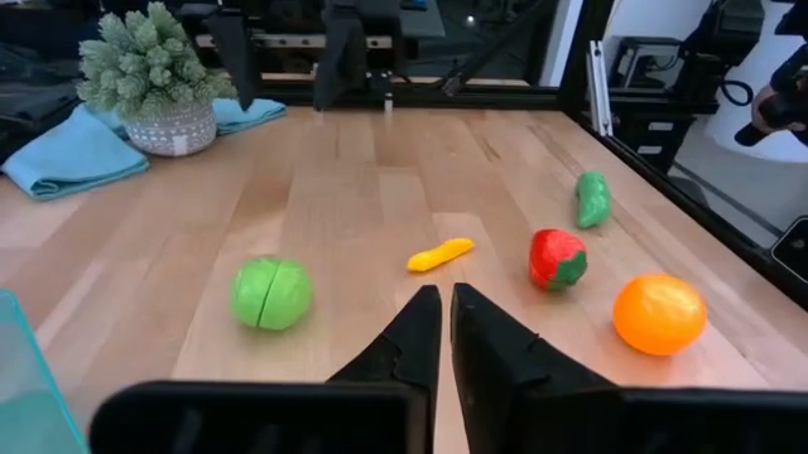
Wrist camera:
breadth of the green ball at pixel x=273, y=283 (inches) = 1.9
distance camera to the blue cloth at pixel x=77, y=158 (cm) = 42.6
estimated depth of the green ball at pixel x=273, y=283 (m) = 0.259
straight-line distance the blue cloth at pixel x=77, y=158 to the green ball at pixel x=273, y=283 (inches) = 13.0
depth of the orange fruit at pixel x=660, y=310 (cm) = 25.7
